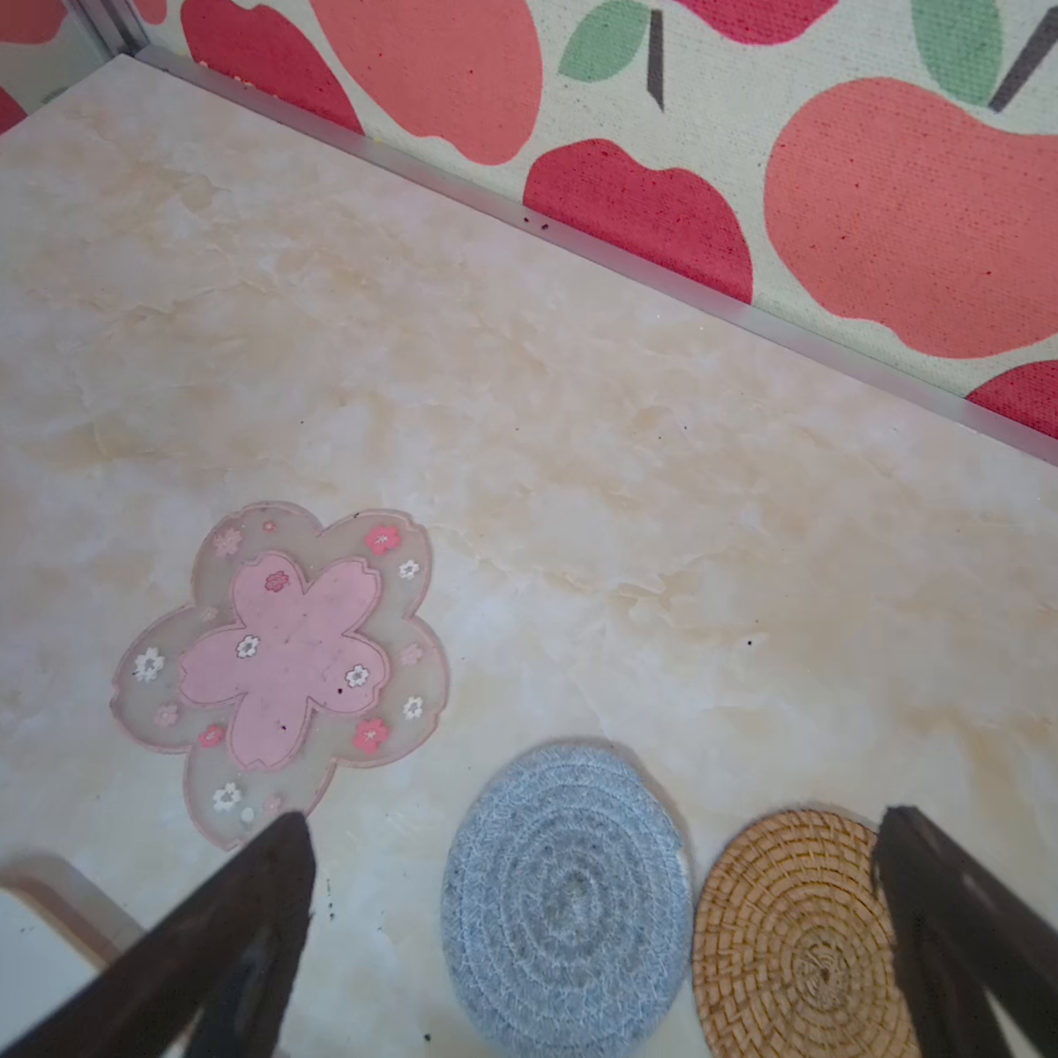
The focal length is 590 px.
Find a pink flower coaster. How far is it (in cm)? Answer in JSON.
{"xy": [289, 677], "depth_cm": 28.4}
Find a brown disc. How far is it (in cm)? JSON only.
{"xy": [794, 986], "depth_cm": 23.5}
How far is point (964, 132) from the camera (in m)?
0.286
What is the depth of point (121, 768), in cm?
26.6
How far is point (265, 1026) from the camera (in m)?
0.081
